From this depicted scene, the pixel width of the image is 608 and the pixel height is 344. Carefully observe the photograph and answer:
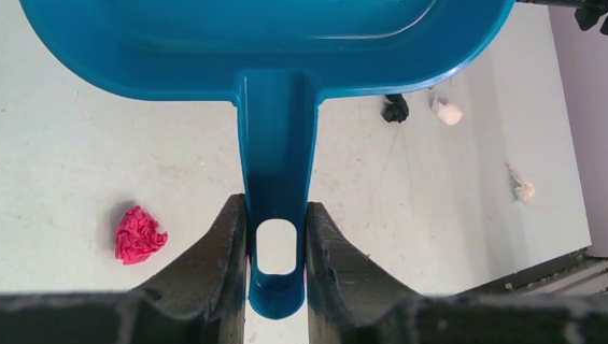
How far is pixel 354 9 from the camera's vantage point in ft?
0.408

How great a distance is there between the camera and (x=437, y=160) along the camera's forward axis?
565mm

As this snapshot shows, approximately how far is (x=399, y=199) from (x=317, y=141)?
12.5 cm

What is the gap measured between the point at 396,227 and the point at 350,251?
1.385 ft

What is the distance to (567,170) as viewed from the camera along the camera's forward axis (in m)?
0.769

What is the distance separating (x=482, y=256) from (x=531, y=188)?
135 mm

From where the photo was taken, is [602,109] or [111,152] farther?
[602,109]

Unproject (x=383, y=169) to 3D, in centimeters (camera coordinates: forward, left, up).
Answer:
(50.8, -8.6, 0.3)

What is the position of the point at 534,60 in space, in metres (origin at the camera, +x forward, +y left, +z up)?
(0.746, -0.369, 0.179)

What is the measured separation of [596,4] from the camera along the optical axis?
0.331 meters

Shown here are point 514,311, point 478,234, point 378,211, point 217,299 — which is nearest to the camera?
point 514,311

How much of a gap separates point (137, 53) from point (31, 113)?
235 millimetres

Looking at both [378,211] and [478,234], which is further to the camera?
[478,234]

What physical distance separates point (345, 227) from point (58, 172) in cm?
26.6

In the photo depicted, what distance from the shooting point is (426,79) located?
11.5 centimetres

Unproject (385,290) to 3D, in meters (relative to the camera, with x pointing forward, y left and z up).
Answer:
(0.078, -0.013, -0.020)

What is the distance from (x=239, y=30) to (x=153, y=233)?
24.5 centimetres

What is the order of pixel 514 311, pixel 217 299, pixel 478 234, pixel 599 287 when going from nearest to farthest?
pixel 514 311
pixel 217 299
pixel 478 234
pixel 599 287

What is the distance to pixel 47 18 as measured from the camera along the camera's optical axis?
0.333ft

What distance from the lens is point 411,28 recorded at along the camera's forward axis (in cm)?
12.7

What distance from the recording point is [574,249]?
2.456 ft

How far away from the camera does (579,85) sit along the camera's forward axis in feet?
2.644

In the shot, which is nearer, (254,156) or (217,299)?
(217,299)
